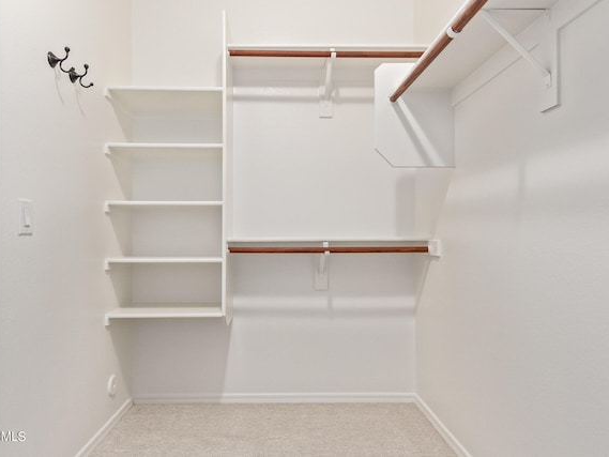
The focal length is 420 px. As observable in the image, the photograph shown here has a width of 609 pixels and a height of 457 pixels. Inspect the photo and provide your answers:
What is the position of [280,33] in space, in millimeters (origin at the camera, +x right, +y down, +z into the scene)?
(-140, -1149, 2501)

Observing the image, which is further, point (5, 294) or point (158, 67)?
point (158, 67)

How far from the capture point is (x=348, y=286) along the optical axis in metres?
2.51

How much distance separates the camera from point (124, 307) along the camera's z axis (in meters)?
2.30

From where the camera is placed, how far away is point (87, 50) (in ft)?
6.23

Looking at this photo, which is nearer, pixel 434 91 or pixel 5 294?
pixel 5 294

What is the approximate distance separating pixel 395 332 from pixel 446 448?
69cm

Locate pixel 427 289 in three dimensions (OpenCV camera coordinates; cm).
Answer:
(66, 33, 231)

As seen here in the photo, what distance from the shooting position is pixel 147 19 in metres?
2.45

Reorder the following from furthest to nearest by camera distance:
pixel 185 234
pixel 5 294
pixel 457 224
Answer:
pixel 185 234
pixel 457 224
pixel 5 294

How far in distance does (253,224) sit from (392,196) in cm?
83

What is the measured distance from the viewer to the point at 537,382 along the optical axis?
1325 millimetres

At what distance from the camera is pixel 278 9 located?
8.19ft

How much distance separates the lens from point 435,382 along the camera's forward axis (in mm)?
2202

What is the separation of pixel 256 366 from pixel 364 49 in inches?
73.1

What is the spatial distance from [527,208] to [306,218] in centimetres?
131

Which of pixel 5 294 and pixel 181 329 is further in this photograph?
pixel 181 329

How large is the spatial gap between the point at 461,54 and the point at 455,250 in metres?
0.84

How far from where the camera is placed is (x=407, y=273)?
2.54 metres

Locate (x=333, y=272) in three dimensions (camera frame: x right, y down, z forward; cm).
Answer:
(17, 26, 251)

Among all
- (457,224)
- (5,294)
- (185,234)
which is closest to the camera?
(5,294)

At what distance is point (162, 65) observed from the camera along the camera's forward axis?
2.45 m

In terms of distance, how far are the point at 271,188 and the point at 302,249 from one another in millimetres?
459
